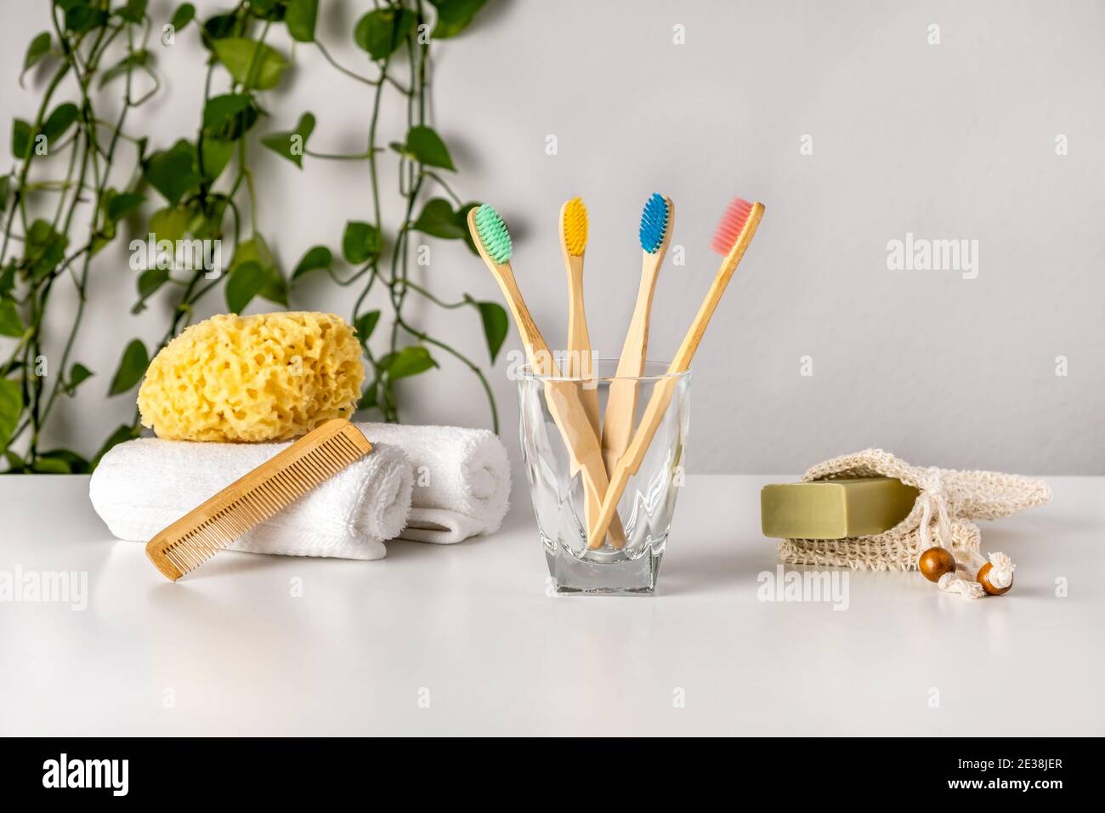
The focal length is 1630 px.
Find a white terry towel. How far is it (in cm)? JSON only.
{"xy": [212, 467], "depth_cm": 84.9}
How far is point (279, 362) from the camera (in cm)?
88.1
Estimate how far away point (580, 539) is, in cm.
75.4
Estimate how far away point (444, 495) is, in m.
0.88
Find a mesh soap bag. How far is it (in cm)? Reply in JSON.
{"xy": [925, 520], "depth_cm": 78.7}
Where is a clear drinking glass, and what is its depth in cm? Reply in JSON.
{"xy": [569, 484], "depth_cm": 74.8}
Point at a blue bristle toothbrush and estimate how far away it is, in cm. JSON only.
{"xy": [637, 330], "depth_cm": 75.2}
